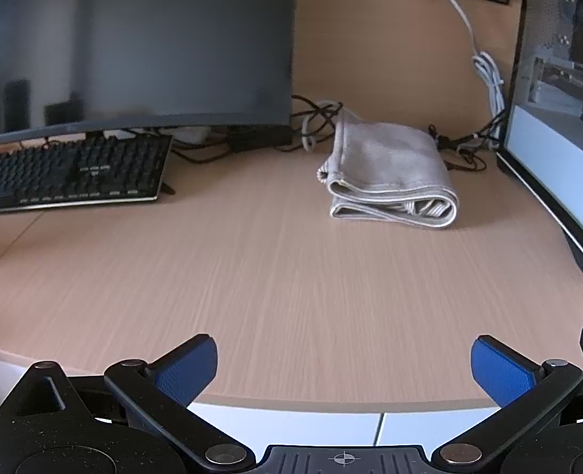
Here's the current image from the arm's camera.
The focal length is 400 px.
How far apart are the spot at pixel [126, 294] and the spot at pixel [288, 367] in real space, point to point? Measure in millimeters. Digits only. 181
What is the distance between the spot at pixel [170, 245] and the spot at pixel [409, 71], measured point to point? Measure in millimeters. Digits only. 501
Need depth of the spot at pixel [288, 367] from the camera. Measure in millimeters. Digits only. 302
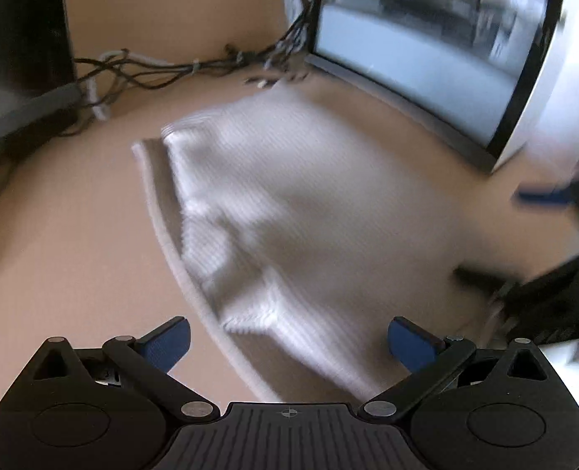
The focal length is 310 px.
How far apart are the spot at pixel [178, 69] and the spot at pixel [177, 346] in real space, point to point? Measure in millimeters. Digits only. 429
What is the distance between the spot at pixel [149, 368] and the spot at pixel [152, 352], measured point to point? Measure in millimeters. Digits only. 25
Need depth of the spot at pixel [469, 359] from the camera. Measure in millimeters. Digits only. 79
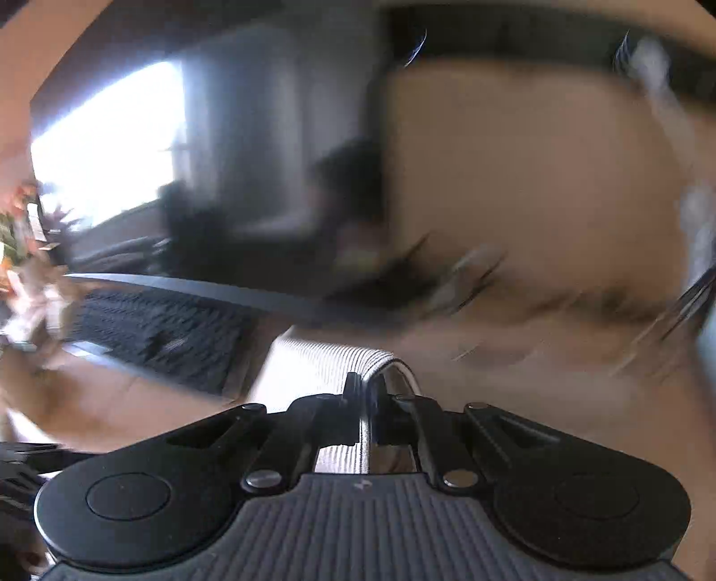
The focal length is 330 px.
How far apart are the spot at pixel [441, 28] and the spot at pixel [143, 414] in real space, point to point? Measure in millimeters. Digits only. 550
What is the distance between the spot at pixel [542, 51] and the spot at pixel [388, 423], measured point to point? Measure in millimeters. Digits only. 364
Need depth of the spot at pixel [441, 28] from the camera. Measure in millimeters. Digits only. 255
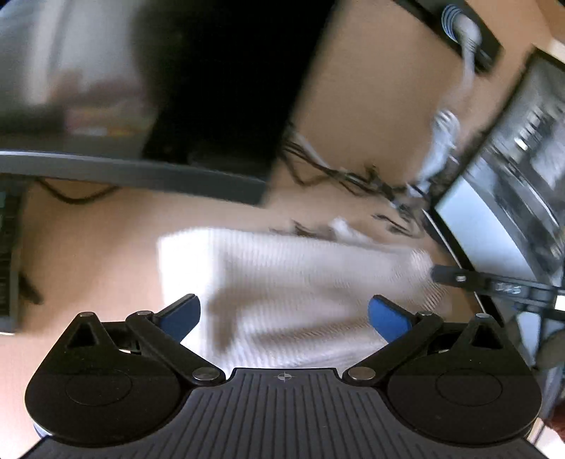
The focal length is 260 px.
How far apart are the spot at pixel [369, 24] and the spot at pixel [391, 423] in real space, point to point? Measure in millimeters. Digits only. 360
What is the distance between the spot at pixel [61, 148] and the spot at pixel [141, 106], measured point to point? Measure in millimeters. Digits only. 48
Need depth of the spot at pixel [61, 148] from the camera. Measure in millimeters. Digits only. 91
